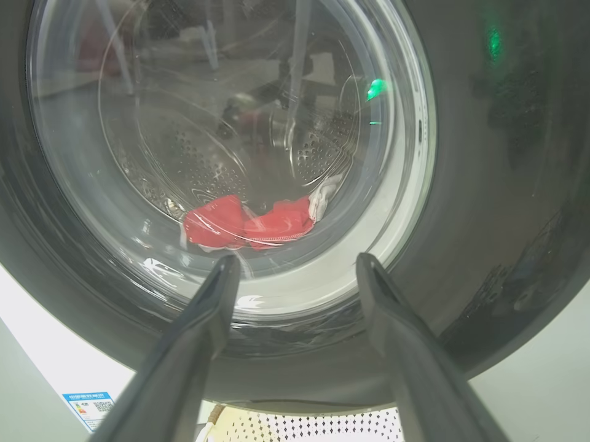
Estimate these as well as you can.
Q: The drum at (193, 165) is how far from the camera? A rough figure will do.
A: 35 centimetres
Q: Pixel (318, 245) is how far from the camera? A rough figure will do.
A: 36 centimetres
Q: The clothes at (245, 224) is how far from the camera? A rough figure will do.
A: 38 centimetres
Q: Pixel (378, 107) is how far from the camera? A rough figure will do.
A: 29 centimetres
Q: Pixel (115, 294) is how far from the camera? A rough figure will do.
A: 32 centimetres
